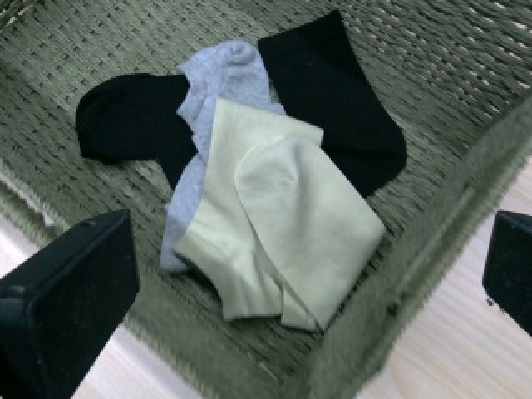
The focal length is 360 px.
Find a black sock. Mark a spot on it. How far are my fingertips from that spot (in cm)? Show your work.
Where the fingertips would meet: at (307, 220), depth ≈ 11.2 cm
Black sock: at (325, 90), depth ≈ 28.9 cm
Ahead = object depth - fingertip depth = 28.9 - 11.2 = 17.7 cm
Right of the fingertips ≈ 2.8 cm
Down from the fingertips ≈ -9.3 cm
Total distance = √(ahead² + right² + down²) = √(17.7² + 2.8² + (-9.3)²) = 20.2 cm
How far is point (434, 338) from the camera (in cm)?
25.6
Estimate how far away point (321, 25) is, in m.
0.30
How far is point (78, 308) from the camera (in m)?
0.07
